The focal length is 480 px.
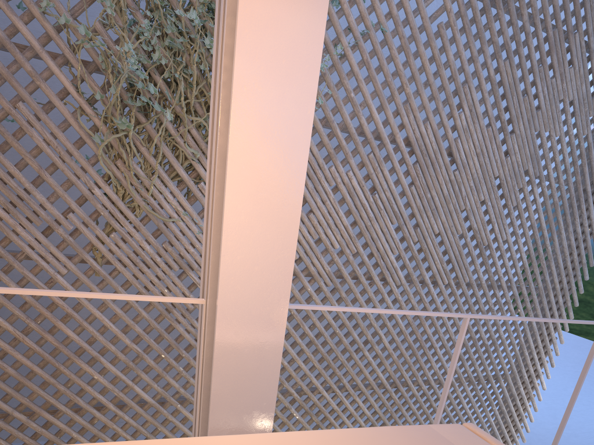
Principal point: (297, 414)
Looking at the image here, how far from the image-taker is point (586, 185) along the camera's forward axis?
355cm

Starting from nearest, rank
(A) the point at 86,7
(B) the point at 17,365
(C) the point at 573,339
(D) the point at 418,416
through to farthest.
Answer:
(A) the point at 86,7, (B) the point at 17,365, (D) the point at 418,416, (C) the point at 573,339

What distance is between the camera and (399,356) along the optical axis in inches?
137

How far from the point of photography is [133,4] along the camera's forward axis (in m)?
1.88

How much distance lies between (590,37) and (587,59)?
15 centimetres

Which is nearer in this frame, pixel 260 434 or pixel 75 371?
pixel 260 434

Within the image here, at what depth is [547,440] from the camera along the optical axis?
543 centimetres

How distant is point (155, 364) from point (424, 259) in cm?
190

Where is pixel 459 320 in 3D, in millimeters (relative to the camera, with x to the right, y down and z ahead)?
(1221, -709, 3594)

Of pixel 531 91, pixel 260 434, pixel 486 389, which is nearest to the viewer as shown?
pixel 260 434

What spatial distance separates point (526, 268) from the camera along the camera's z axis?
361 centimetres

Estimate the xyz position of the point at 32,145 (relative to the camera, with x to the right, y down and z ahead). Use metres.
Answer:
(-1.70, -1.73, 3.07)

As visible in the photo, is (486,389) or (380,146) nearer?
(380,146)

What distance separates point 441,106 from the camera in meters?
2.70

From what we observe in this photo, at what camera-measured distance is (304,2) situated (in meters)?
0.77

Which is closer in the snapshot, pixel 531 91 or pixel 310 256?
pixel 310 256

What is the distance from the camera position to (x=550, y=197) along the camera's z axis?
11.5 ft

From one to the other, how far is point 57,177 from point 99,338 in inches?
62.9

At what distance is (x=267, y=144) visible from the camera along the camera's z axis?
0.84 meters

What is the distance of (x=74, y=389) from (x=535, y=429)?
500 cm

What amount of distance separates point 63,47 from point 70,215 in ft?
1.98

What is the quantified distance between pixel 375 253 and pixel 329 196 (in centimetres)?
47

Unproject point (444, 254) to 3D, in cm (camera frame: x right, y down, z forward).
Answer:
(101, -109, 325)
